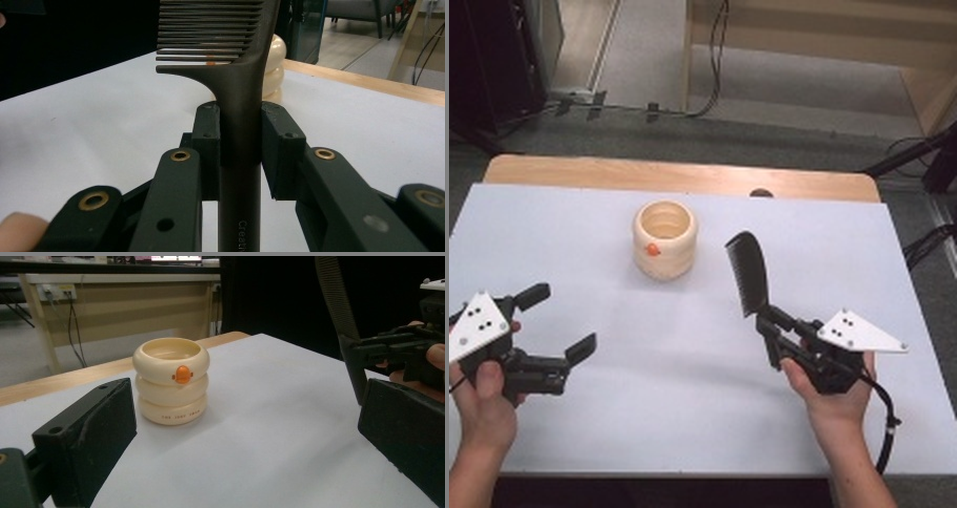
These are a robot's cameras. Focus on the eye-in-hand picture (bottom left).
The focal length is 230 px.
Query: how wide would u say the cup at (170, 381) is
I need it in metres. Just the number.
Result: 0.098
